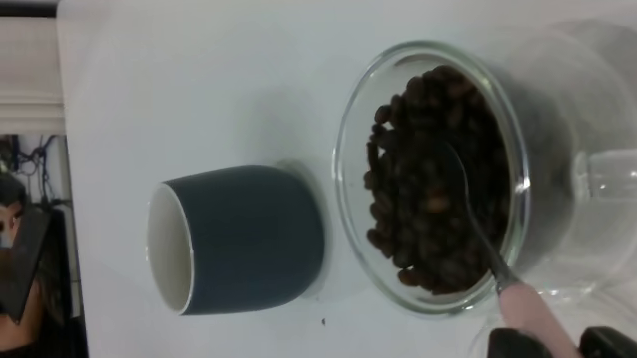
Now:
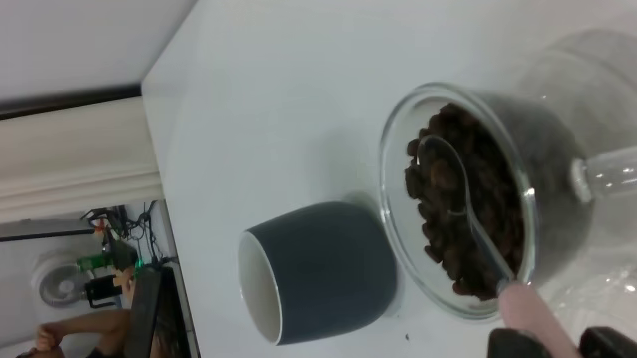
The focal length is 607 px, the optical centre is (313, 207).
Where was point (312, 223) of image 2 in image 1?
[240, 185]
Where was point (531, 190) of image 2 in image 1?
[527, 179]
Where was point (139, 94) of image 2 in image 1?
[53, 15]
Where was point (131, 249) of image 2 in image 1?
[19, 185]
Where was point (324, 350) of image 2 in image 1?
[227, 322]
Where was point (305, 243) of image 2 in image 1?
[230, 206]
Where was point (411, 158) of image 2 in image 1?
[380, 126]
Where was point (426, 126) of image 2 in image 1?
[403, 89]
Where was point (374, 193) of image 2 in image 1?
[314, 163]
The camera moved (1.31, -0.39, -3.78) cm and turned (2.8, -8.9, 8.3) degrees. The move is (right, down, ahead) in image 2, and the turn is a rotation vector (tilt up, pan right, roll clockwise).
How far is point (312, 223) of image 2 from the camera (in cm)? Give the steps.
Match in image 1: (240, 185)
Lens distortion: small
Corrected for the turn = (240, 185) rotated by (-2.8, 8.9, -8.3) degrees = (334, 219)
Disparity in x = 334 - 312 = 22 px
Pixels from centre = 334 - 313 = 21 px
Depth = (focal length * move right - pixels from centre * move ahead) / disparity = (607 * 1.31 - 21 * (-3.78)) / 22 = (795.17 - (-79.38)) / 22 = 874.55 / 22 = 39.8 cm
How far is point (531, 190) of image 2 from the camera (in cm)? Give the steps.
Match in image 1: (527, 179)
Lens distortion: small
Corrected for the turn = (527, 179) rotated by (-2.8, 8.9, -8.3) degrees = (634, 168)
Disparity in x = 634 - 531 = 103 px
Pixels from centre = 634 - 313 = 321 px
Depth = (focal length * move right - pixels from centre * move ahead) / disparity = (607 * 1.31 - 321 * (-3.78)) / 103 = (795.17 - (-1213.38)) / 103 = 2008.55 / 103 = 19.5 cm
